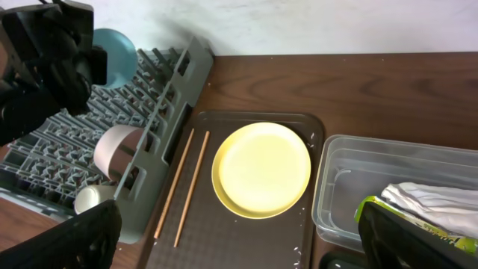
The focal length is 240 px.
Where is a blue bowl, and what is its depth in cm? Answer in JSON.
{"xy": [110, 39], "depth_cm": 45.3}
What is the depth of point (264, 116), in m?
0.511
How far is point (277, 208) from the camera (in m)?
0.418
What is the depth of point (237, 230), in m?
0.423
